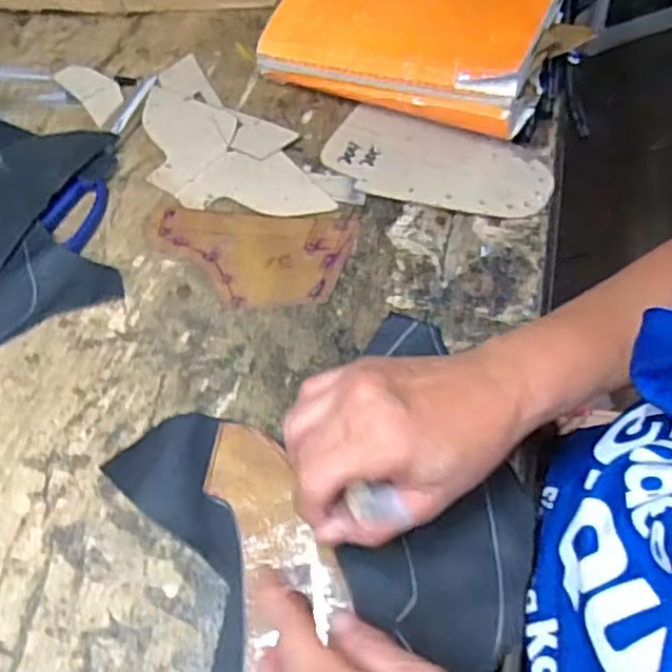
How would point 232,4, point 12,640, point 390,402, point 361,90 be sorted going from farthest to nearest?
point 232,4, point 361,90, point 12,640, point 390,402

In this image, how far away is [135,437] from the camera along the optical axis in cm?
39.2

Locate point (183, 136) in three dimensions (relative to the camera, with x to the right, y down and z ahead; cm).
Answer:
(-11.5, -15.0, 51.9)

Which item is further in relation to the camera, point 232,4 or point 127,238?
point 232,4

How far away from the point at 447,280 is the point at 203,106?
241mm

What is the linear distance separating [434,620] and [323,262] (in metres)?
0.226

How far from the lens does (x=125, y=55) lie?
1.907ft

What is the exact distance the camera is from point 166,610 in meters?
0.339

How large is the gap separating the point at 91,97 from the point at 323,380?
0.347 m

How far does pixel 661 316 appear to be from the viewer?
0.298m

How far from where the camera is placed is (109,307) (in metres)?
0.442

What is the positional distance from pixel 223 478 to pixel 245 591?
5.9 centimetres

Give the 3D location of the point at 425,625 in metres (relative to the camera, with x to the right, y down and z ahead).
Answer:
(0.042, 0.136, 0.324)

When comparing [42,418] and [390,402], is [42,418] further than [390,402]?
Yes

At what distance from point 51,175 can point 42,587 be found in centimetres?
28.0

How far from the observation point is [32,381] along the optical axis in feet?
1.366

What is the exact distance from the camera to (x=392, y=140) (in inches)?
19.93

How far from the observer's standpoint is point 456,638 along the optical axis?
322 millimetres

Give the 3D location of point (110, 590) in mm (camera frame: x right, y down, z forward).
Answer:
(-113, 128, 346)

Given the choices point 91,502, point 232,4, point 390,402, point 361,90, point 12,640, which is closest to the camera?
point 390,402

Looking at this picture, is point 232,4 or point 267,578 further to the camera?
point 232,4

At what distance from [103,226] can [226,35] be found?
22.5cm

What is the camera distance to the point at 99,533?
362 millimetres
